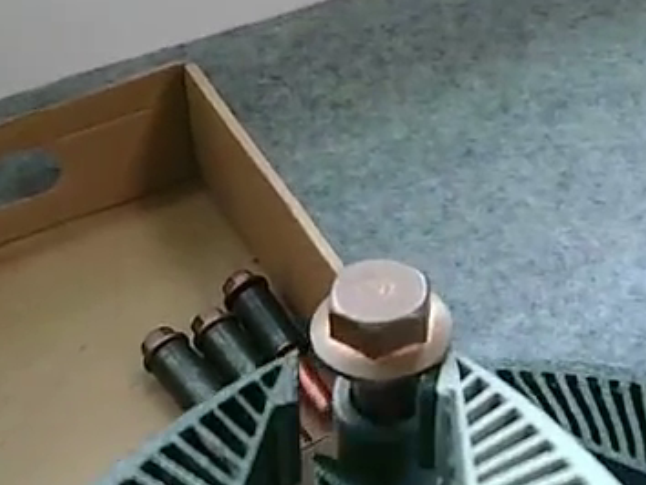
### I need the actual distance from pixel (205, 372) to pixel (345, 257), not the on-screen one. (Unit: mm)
92 mm

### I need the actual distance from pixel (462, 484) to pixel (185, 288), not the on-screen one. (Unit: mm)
272 mm

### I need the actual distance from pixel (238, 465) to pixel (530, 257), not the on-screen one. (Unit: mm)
285 mm

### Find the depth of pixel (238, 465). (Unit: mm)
105 mm

